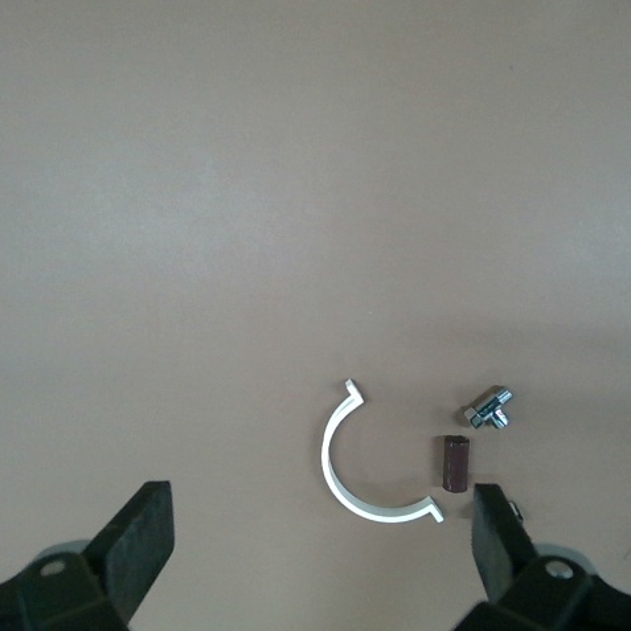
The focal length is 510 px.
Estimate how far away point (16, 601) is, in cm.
10.1
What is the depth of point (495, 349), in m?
0.607
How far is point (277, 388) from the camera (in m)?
0.610
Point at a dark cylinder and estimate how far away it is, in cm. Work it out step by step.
Position in the image: (454, 475)
Edges: (454, 492), (457, 435)
Span in pixels = √((457 − 454)² + (492 − 435)²) = 57 px
Physical span ≈ 6.7 cm
Depth = focal length × physical span ÷ span in pixels = 510 × 6.7 ÷ 57 = 59.9 cm
